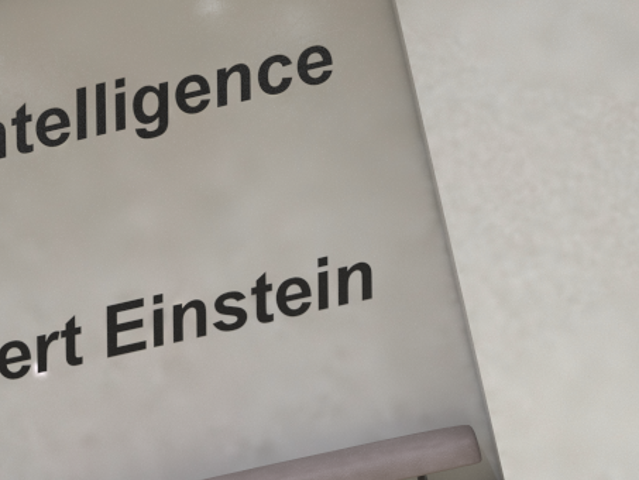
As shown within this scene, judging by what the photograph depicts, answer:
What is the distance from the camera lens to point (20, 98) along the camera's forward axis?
286 inches

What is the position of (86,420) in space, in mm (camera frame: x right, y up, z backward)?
(-1346, -1040, -7256)

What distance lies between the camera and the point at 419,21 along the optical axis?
6.24 m

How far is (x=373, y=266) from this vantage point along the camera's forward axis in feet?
23.4

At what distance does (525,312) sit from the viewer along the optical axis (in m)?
6.22

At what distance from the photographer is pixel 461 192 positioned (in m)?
6.23

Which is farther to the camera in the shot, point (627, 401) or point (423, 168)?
point (423, 168)

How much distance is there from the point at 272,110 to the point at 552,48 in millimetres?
1727

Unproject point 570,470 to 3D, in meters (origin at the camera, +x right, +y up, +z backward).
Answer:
(1.25, -1.15, -6.21)

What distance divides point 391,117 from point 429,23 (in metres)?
0.96

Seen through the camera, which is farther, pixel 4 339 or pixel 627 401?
pixel 4 339

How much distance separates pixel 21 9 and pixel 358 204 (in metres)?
2.26

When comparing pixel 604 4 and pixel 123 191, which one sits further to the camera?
pixel 123 191

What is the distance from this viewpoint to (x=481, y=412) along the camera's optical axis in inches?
279

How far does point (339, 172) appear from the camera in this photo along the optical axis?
7.13 metres

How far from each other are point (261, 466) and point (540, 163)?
7.53 ft

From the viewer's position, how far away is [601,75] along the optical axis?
20.3 ft

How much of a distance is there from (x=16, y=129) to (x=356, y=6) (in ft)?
6.85

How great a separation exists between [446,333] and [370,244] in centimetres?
66

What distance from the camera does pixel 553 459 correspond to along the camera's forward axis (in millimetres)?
6220

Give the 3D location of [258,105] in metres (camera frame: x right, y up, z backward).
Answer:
(-0.35, 0.77, -7.16)
